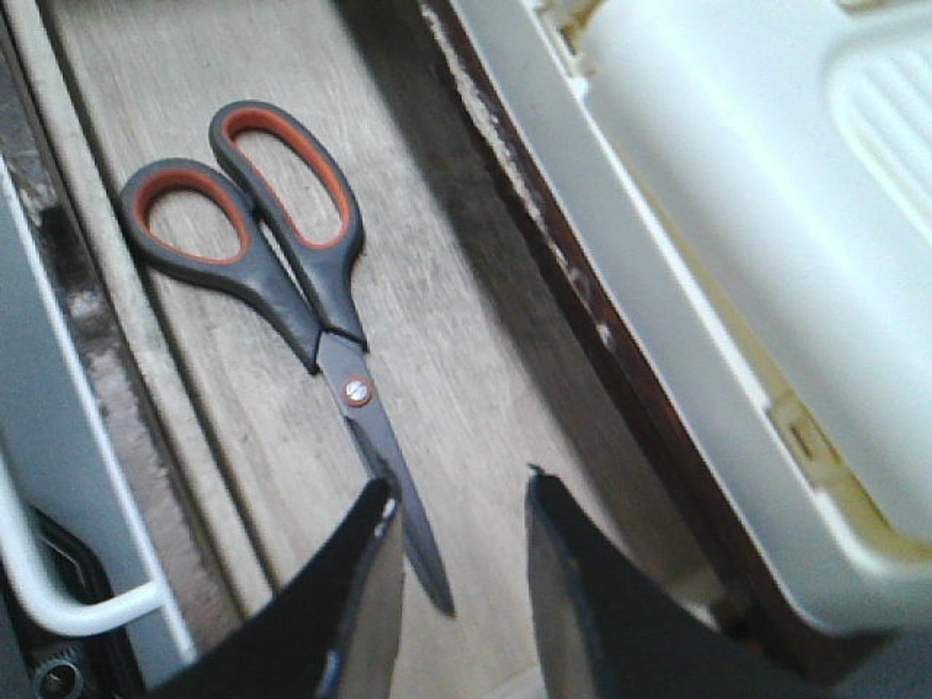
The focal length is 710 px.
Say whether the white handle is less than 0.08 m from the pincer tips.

Nope.

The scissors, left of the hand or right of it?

Relative to the gripper, the scissors is on the left.

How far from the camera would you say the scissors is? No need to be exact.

The range from the camera to the scissors is 0.26 m.

